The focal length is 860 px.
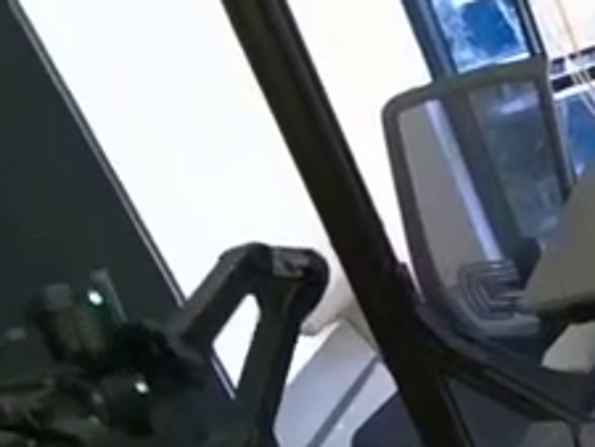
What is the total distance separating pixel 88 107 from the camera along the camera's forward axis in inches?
115.97

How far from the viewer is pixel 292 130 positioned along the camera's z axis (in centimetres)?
67.4

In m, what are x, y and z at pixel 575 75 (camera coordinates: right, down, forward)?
(1.036, -0.563, 3.136)

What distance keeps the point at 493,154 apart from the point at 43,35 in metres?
1.677

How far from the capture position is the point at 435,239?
185.4 cm

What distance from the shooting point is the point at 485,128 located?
5.780 feet

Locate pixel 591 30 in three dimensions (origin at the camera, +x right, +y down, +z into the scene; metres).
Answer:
(1.066, -0.713, 3.053)

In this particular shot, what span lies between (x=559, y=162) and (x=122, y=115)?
1.792 meters

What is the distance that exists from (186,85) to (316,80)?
272.8 cm

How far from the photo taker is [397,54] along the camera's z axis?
3.827m

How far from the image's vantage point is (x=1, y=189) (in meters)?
2.452

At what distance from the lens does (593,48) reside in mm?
3071

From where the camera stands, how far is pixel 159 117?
318.0 centimetres

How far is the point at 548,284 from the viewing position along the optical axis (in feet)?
3.822

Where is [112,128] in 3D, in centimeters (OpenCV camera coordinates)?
(-56.2, -29.5, 298.9)
